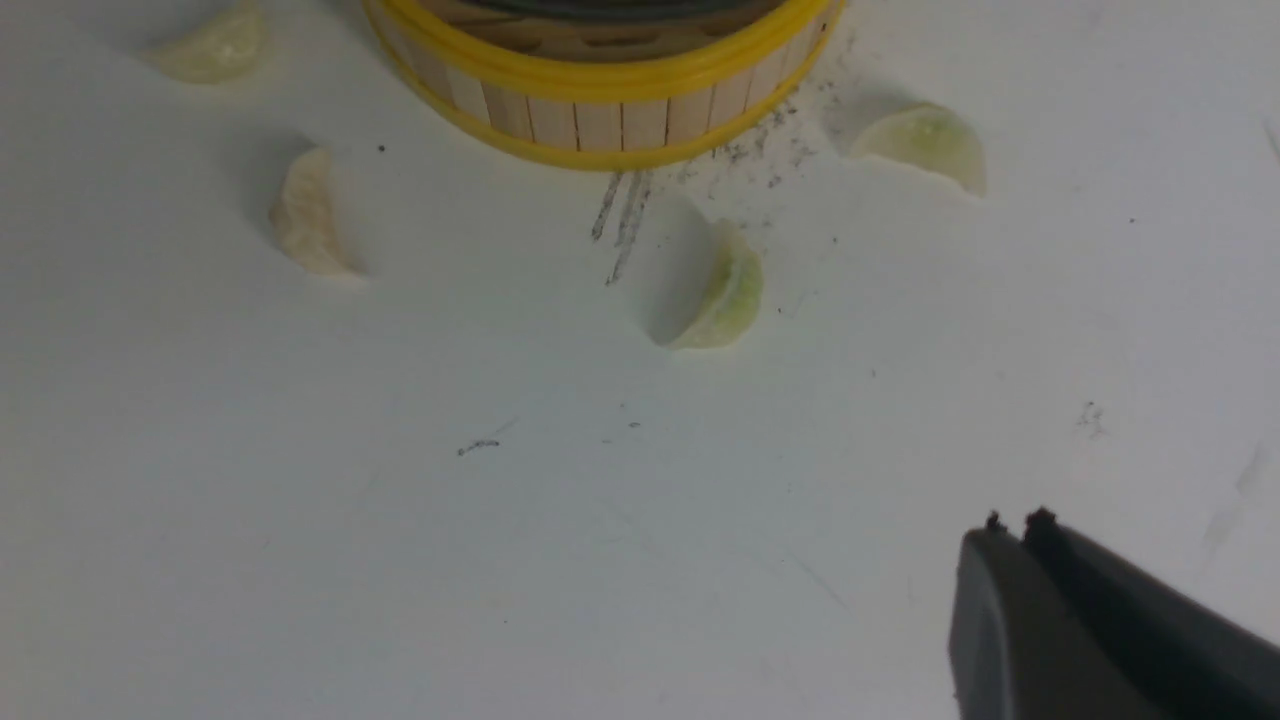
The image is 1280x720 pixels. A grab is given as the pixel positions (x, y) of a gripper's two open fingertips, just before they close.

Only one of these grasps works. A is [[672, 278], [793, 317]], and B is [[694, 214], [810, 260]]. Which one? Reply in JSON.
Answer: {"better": "A", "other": "slips"}

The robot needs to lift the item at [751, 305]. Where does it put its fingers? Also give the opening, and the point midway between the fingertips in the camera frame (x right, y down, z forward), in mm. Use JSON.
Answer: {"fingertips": [[683, 273], [784, 315]], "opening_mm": 46, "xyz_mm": [31, -35, 379]}

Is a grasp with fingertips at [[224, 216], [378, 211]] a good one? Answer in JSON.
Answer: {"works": true}

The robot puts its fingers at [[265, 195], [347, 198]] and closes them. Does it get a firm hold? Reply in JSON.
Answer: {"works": true}

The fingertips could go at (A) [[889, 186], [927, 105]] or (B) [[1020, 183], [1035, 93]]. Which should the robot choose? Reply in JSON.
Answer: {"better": "A", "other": "misses"}

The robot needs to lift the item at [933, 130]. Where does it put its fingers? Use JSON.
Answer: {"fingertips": [[874, 202], [927, 86]]}

